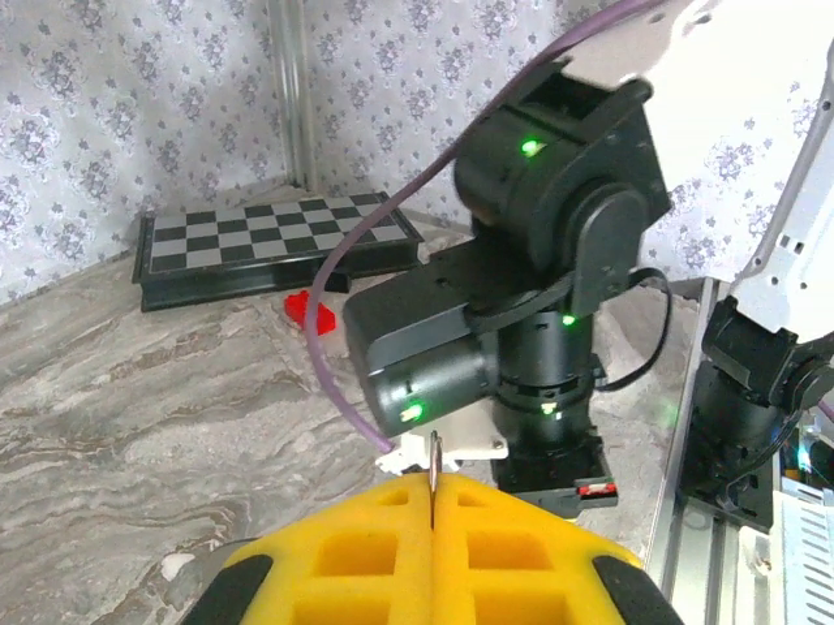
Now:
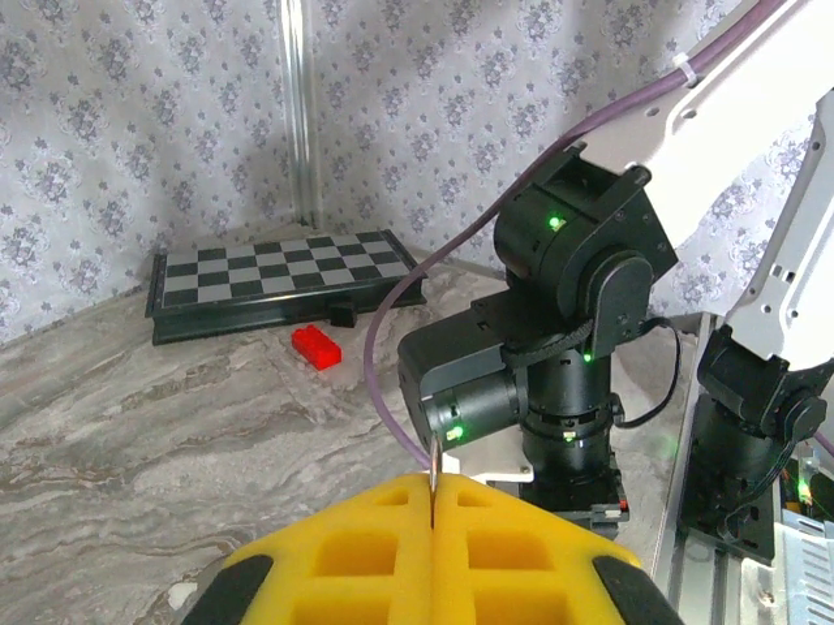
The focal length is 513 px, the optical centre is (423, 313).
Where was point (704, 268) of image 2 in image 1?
[708, 232]
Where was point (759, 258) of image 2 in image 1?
[766, 222]
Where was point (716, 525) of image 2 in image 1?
[715, 494]
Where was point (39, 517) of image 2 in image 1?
[28, 488]
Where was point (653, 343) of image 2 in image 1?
[654, 309]
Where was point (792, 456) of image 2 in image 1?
[797, 425]
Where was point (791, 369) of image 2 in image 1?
[800, 341]
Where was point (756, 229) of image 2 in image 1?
[764, 192]
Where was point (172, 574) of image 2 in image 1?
[165, 545]
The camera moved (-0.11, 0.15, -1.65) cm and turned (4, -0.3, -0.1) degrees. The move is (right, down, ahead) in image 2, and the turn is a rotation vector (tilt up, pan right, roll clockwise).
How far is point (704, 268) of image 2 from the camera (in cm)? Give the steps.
Match in image 1: (708, 232)
Lens distortion: small
With the camera's turn undone = (708, 232) rotated by (-4, 0.3, 0.1) degrees = (709, 269)
Disparity in x = 709 - 704 = 5 px, too small to triangulate
Estimated depth ≈ 71.2 cm
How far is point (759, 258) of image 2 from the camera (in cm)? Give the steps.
Match in image 1: (766, 222)
Lens distortion: small
With the camera's turn undone = (766, 222) rotated by (-4, 0.3, 0.1) degrees = (767, 259)
Disparity in x = 767 - 759 = 8 px, too small to triangulate
Estimated depth ≈ 67.2 cm
